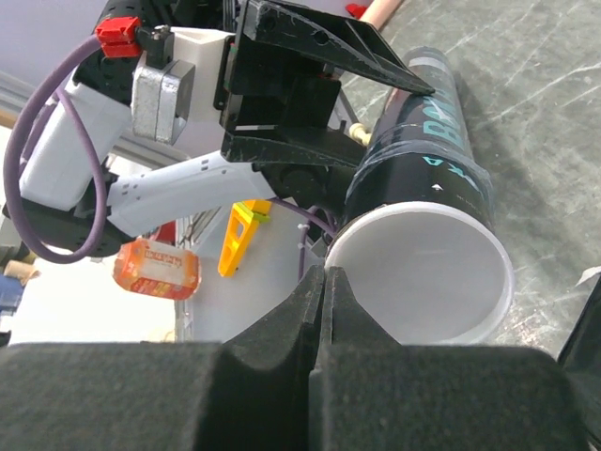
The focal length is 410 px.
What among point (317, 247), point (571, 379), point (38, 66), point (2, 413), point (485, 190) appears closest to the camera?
point (2, 413)

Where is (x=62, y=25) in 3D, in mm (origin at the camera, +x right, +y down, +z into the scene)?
(-357, -301, 647)

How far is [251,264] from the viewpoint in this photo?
712 mm

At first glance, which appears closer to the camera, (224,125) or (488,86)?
(224,125)

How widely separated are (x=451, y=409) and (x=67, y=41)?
0.792m

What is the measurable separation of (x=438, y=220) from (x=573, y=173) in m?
0.266

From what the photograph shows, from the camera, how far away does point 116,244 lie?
506 millimetres

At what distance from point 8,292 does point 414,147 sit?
301.5 cm

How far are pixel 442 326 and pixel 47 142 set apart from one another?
39.9 centimetres

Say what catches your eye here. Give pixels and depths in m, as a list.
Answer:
- white lid [426, 272]: 0.142 m

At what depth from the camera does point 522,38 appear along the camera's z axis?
40.5 cm

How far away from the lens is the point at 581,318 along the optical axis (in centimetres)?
27.5

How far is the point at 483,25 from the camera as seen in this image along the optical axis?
1.502 ft

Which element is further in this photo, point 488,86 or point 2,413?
point 488,86

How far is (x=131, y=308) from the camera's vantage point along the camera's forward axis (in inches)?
106.10

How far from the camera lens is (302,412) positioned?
0.060m

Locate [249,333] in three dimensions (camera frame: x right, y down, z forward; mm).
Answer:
(-11, 23, 88)

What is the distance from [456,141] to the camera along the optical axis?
7.88 inches
